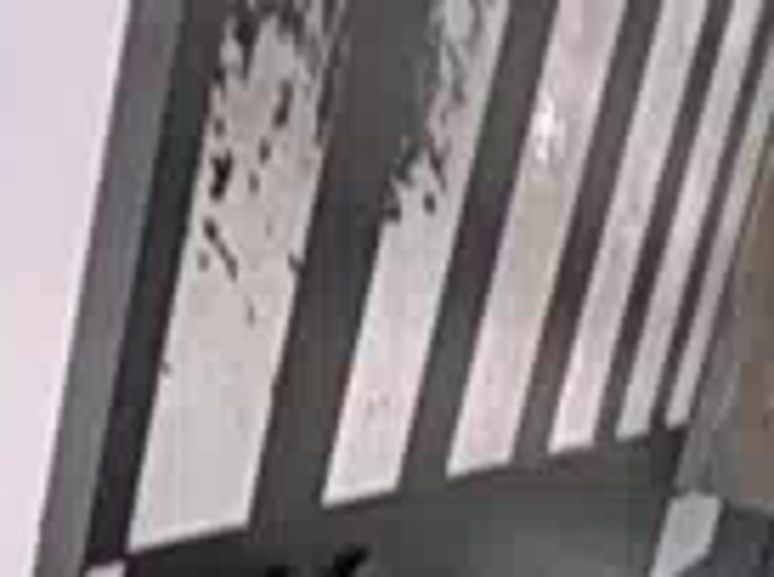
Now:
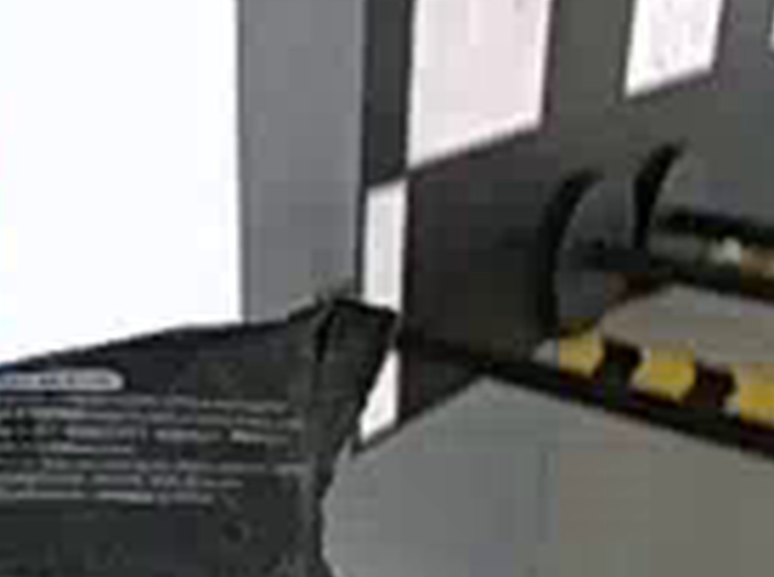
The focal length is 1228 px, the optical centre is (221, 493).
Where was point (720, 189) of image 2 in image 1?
out of view
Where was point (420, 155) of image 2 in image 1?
[139, 543]
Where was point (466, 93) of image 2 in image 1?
[187, 492]
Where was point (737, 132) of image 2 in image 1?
[412, 545]
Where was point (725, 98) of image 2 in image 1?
[405, 517]
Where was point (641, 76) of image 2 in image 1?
[336, 491]
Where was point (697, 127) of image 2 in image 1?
[380, 537]
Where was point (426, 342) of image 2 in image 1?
out of view
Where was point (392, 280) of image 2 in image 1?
out of view
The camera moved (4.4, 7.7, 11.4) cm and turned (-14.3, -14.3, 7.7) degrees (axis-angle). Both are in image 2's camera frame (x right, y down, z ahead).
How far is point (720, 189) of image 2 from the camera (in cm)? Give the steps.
In image 1: out of view, so can't triangulate
Depth by eye ≈ 288.4 cm
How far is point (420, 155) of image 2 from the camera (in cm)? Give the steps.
In image 1: (139, 543)
Lens distortion: small
Corrected for the turn = (139, 543) rotated by (14.3, 14.3, -7.7) degrees = (437, 220)
Parallax in y = 220 - 155 = 65 px
Pixels from centre = 220 - 493 = -273 px
Depth = (focal length × move down - pixels from centre × move ahead) / parallax = (1228 × 7.7 - (-273) × 11.4) / 65 = (9455.6 - (-3112.2)) / 65 = 12567.8 / 65 = 193.4 cm
